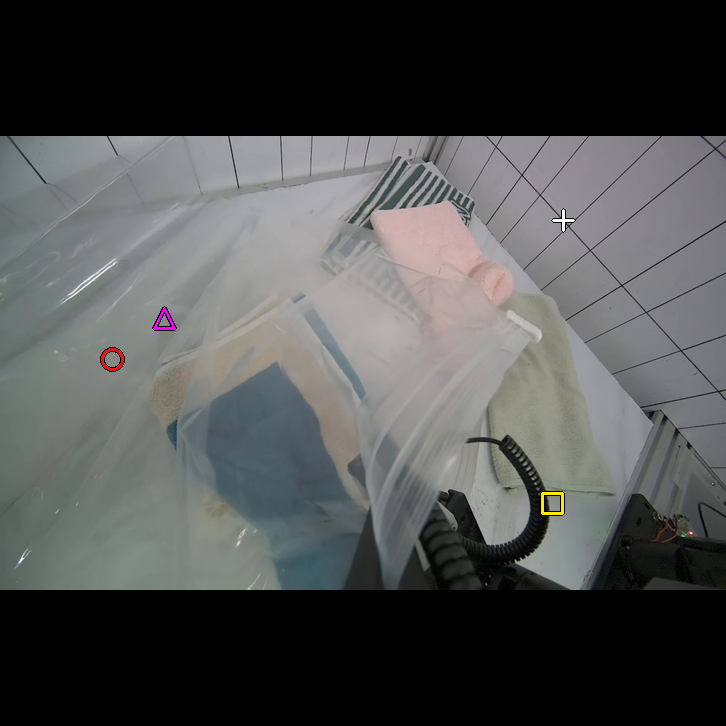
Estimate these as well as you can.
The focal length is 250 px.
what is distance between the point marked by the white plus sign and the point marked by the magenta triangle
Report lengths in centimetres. 65.7 centimetres
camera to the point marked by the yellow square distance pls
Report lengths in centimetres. 35.2 centimetres
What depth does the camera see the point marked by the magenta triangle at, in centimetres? 28.7 centimetres
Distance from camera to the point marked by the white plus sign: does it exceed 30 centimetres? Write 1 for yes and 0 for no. 1
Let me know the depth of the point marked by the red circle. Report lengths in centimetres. 25.8 centimetres
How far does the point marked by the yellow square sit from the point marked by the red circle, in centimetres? 55.5 centimetres
